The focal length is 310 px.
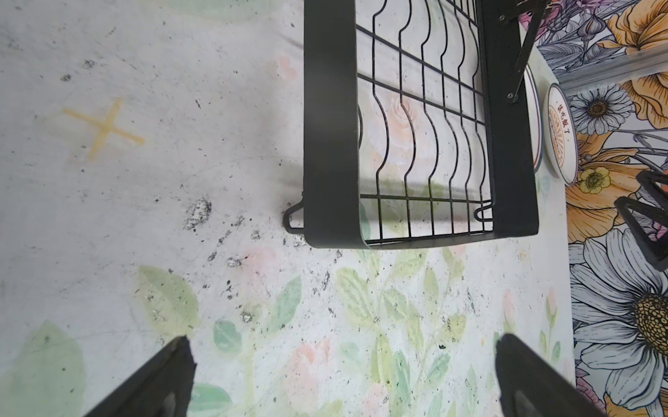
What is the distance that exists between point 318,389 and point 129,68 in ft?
0.718

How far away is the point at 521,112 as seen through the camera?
34.5 centimetres

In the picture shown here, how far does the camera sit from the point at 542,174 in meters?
0.572

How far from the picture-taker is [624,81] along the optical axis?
667 mm

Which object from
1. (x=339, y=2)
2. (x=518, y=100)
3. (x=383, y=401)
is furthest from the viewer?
(x=518, y=100)

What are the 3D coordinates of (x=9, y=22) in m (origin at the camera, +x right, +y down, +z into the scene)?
(-0.140, -0.076, 0.133)

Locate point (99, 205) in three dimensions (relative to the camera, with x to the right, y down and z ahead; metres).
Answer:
(-0.111, -0.002, 0.152)

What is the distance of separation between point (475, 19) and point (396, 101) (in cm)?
21.6

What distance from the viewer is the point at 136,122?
16.2 centimetres

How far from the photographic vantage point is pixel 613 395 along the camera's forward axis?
61.5cm

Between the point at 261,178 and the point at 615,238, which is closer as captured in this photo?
the point at 261,178

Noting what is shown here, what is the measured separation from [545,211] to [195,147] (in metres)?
0.616

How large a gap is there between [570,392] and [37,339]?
7.47 inches

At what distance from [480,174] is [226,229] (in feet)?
0.977

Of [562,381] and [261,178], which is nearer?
[562,381]

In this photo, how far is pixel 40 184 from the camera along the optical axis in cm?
14.0

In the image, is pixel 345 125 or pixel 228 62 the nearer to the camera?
pixel 345 125

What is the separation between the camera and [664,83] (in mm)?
615

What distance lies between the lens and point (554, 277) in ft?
1.861

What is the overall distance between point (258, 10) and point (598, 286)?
81.6 centimetres

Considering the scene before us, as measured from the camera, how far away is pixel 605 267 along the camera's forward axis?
65.0 centimetres

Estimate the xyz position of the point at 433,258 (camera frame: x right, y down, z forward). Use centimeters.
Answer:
(10.5, 4.8, 32.4)

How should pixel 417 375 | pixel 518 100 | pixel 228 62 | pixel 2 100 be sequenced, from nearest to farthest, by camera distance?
pixel 2 100, pixel 228 62, pixel 417 375, pixel 518 100
